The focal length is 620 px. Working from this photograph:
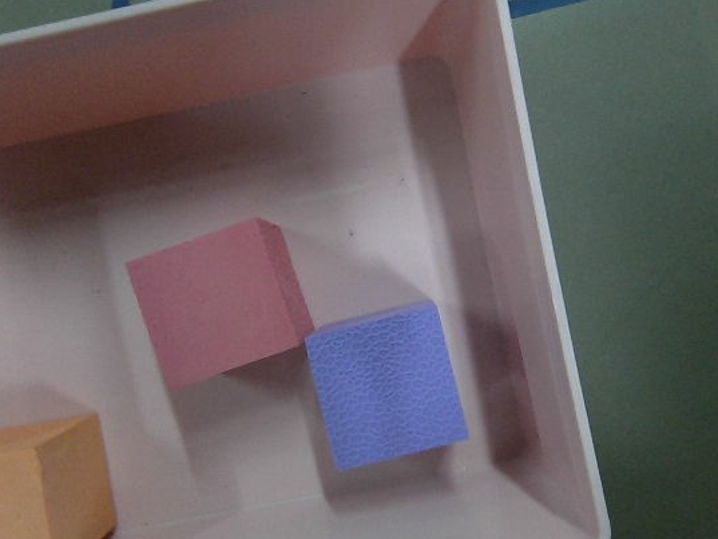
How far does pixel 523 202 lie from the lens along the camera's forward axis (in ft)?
0.796

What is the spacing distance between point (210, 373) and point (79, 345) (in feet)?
0.366

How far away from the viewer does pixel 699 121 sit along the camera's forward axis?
1.062ft

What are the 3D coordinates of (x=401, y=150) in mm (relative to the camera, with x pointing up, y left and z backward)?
(64, -23, -333)

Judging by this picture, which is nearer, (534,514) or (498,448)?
(534,514)

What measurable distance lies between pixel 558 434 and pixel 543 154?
14.9 centimetres

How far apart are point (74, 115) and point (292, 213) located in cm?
12.2

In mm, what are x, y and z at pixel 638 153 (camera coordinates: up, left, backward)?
(62, -149, -326)

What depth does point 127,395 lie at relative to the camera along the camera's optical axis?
34.5cm

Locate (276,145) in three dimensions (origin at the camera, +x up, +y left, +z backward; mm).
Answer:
(68, 45, -338)

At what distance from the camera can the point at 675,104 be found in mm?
324

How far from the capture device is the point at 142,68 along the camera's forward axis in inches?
11.26

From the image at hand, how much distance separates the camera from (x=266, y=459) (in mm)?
339

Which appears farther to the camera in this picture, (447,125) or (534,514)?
(447,125)

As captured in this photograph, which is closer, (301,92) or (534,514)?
(534,514)

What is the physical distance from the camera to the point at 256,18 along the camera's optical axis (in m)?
0.260

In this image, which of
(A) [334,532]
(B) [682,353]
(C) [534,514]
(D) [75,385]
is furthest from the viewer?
(D) [75,385]

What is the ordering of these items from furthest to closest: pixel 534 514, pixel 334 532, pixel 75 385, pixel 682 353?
pixel 75 385
pixel 682 353
pixel 334 532
pixel 534 514

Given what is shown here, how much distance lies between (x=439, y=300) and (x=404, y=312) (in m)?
0.066

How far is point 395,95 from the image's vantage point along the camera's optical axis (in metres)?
0.333

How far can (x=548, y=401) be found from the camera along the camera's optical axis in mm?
267

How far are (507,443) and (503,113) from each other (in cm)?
17.9

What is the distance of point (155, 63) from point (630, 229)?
0.252 m
